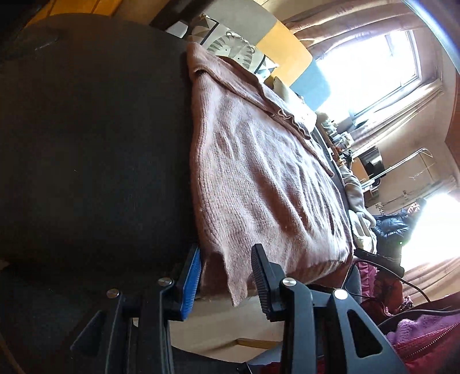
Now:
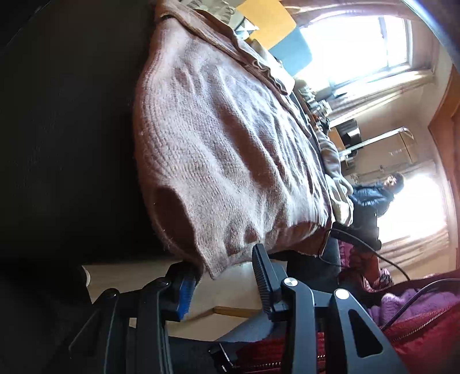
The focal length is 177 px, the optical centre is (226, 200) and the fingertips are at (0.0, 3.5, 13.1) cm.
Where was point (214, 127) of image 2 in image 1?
[251, 189]
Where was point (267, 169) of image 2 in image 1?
[293, 222]
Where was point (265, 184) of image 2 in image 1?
[291, 234]
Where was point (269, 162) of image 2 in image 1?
[294, 215]
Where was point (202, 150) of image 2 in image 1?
[242, 215]
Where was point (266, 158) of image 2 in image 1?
[292, 212]
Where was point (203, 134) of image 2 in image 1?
[244, 198]
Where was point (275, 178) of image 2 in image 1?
[299, 229]
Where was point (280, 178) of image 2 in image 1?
[303, 227]
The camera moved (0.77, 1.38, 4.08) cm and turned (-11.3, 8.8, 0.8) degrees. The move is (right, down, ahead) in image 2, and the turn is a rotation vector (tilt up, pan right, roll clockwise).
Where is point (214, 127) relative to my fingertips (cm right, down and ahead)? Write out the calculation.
Match in image 1: (251, 189)
Lens distortion: too large to triangulate
Depth by eye ≈ 13.8 cm
Right of the camera ≈ -1.0 cm
Down from the camera ≈ -6.1 cm
Offset = (right, down, depth) - fingertips = (-1.0, -6.1, 13.8) - (0.0, 3.5, 13.1) = (-1.0, -9.6, 0.7) cm
Between the fingers? no
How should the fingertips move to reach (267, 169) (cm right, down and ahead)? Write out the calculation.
Match in image 1: (293, 222)
Lens distortion: too large to triangulate
Depth by eye ≈ 16.5 cm
Right of the camera ≈ 4.0 cm
Down from the camera ≈ -3.0 cm
Offset = (right, down, depth) - fingertips = (4.0, -3.0, 16.5) - (0.0, 3.5, 13.1) = (4.0, -6.5, 3.4) cm
Between the fingers? no
